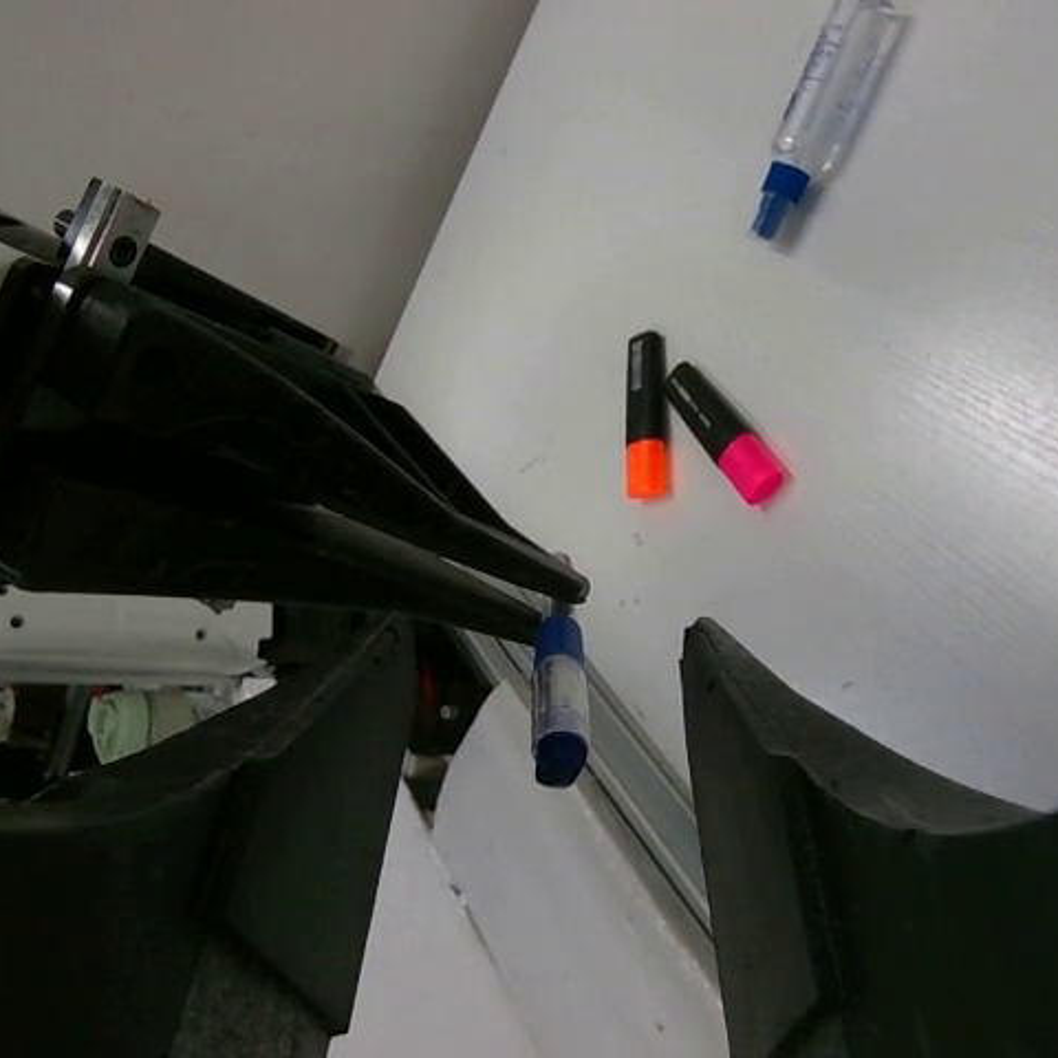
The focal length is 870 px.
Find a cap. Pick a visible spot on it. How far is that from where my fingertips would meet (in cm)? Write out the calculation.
Where the fingertips would meet: at (545, 634), depth ≈ 14.9 cm
Cap: at (783, 186), depth ≈ 46.1 cm
Forward = object depth - fingertip depth = 46.1 - 14.9 = 31.2 cm
Right of the fingertips ≈ 11.5 cm
Down from the fingertips ≈ -19.9 cm
Straight-line distance = sqrt(forward^2 + right^2 + down^2) = sqrt(31.2^2 + 11.5^2 + (-19.9)^2) = 38.8 cm
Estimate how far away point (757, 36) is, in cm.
52.1
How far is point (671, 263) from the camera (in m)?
0.548
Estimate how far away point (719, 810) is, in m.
0.099
